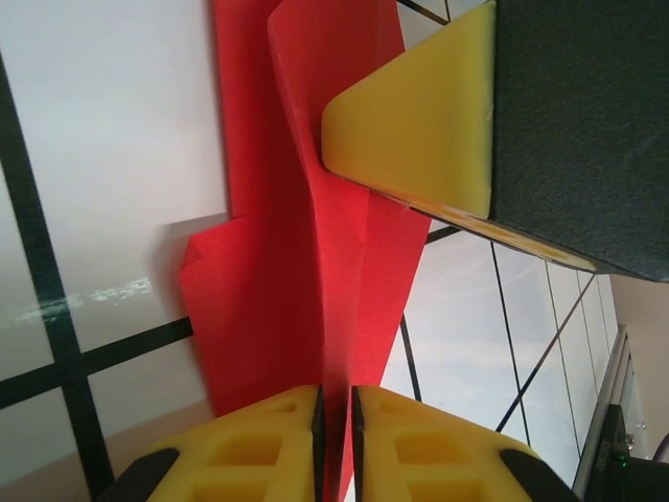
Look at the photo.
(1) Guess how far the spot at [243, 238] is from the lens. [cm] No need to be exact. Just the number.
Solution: 10
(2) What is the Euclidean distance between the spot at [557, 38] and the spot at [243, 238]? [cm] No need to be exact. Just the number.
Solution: 7
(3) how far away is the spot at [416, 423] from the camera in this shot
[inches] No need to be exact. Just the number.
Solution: 3
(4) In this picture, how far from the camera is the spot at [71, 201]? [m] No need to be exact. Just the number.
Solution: 0.07
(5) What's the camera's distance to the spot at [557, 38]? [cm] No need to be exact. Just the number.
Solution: 6
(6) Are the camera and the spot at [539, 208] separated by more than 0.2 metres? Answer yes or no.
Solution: No
